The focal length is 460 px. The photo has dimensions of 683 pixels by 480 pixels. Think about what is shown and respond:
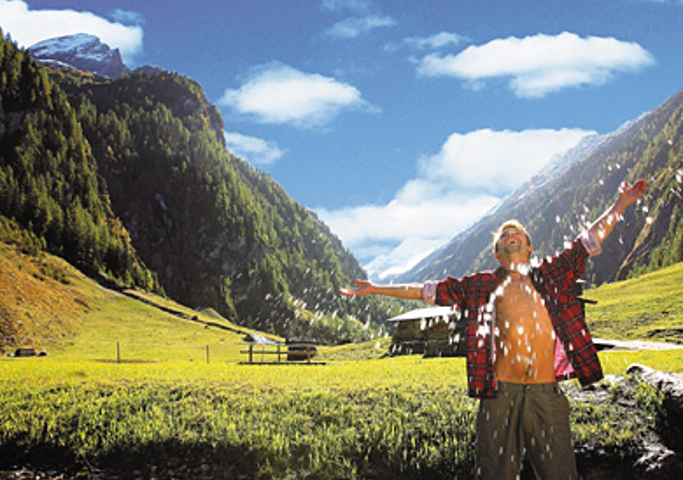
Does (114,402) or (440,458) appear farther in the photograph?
(114,402)

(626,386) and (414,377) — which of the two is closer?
(626,386)

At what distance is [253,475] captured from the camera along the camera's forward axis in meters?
7.65

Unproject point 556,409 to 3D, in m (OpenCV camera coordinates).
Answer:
(2.00, 1.58, 3.94)

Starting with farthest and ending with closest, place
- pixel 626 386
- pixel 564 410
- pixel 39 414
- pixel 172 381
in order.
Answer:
pixel 172 381, pixel 39 414, pixel 626 386, pixel 564 410

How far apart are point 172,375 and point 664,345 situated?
1519 inches

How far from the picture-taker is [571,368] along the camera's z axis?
4212 millimetres

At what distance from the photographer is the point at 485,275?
188 inches

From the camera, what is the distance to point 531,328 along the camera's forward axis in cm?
432

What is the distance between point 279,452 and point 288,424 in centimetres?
119

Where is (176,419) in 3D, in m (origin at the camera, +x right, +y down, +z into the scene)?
(-3.61, 4.01, 9.89)

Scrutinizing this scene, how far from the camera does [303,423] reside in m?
9.27

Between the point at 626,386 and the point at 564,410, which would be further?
the point at 626,386

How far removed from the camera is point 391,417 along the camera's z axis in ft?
29.7

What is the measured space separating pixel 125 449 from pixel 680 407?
10435 millimetres

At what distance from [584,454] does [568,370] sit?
382 centimetres

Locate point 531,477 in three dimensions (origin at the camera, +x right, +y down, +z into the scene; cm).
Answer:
(303, 379, 665)

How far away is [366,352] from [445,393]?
166 feet

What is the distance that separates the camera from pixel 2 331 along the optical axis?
6621 cm

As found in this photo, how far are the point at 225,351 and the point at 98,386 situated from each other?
64540mm

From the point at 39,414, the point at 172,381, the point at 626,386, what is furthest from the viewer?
the point at 172,381

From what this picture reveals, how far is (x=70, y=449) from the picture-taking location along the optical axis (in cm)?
903

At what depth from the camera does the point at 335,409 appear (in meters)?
10.1
